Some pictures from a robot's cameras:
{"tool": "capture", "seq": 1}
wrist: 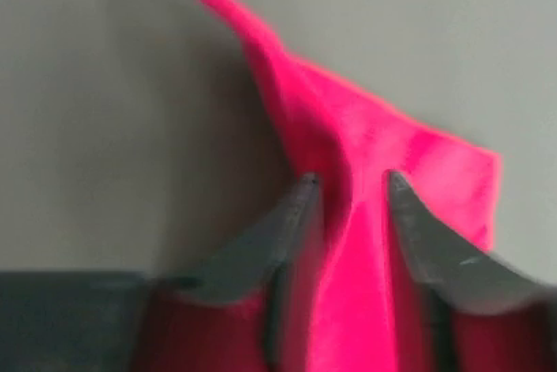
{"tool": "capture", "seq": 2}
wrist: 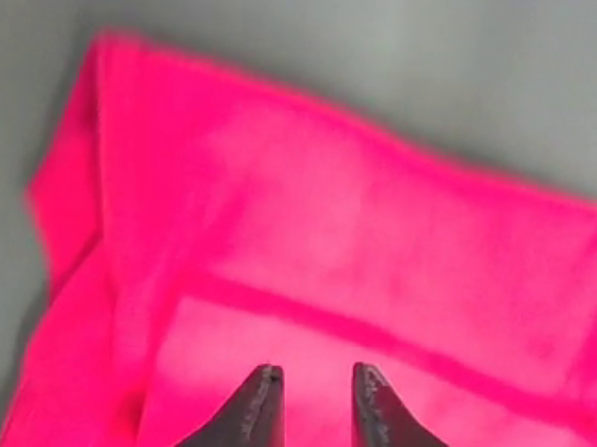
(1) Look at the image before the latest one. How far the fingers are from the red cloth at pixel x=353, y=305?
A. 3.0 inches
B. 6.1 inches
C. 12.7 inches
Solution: A. 3.0 inches
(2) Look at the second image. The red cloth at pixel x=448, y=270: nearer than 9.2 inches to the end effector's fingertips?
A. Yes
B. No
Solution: A. Yes
